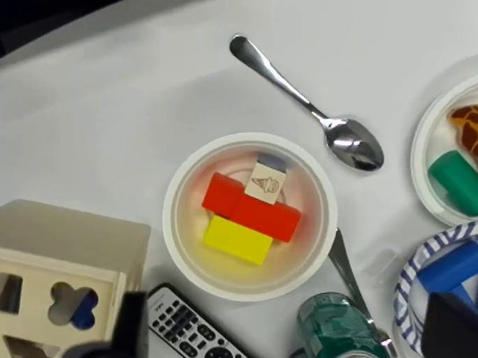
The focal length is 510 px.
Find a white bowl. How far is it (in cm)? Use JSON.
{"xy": [242, 281], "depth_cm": 50.0}
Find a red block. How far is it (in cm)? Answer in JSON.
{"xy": [226, 189], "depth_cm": 47.6}
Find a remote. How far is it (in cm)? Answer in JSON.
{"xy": [179, 323], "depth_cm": 54.4}
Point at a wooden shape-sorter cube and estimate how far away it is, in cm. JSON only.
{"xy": [49, 245], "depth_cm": 41.6}
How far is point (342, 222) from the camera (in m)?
0.515
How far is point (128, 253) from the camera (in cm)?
43.2
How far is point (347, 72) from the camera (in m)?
0.471
